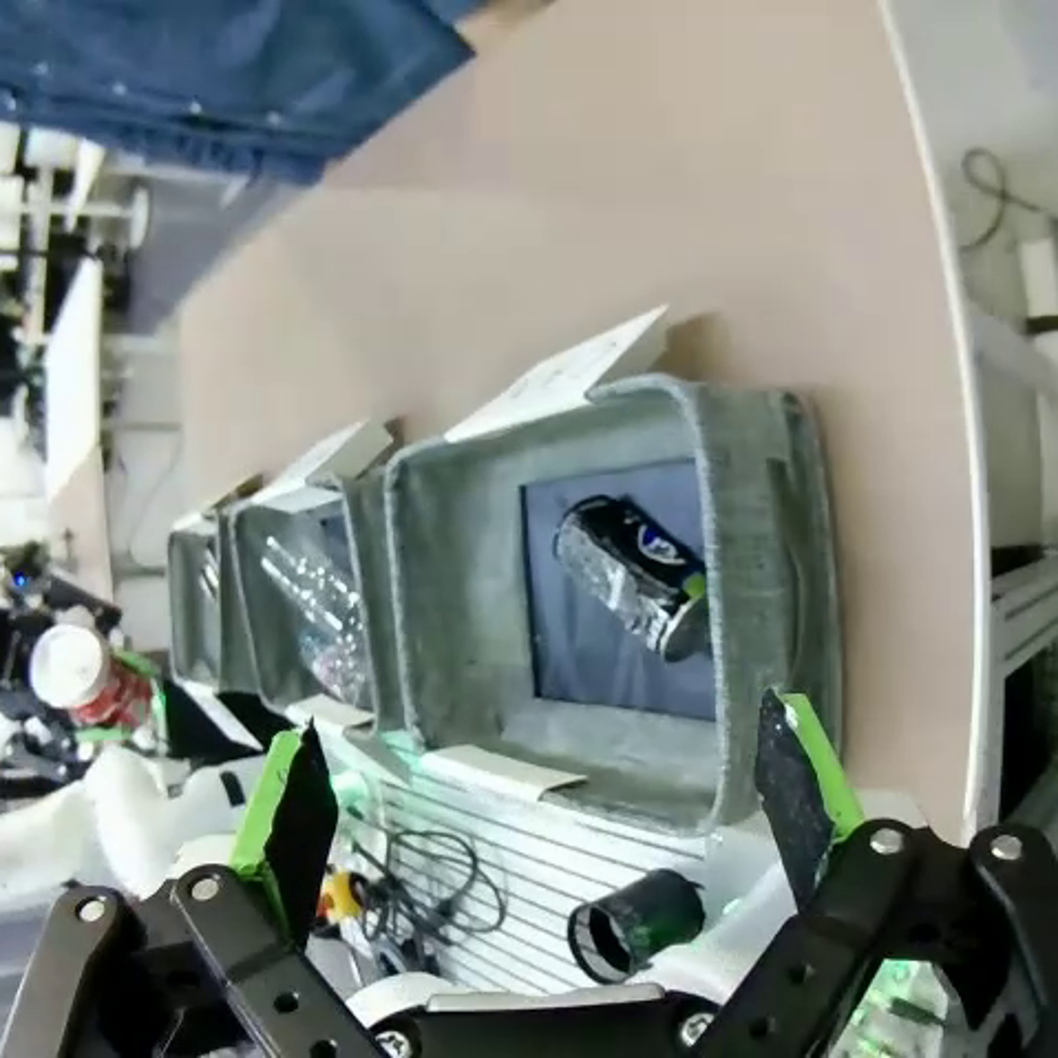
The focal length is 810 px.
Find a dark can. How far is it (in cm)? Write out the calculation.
Pixel: (615, 551)
Opposite edges: (610, 606), (673, 538)
Span in the image = sqrt((673 - 610)**2 + (606 - 538)**2) = 93 px
True span ~ 5.2 cm
Depth = focal length * true span / span in the image = 810 * 5.2 / 93 = 45.3 cm
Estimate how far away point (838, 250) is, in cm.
36.0
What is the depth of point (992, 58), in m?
0.89
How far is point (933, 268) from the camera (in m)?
0.32
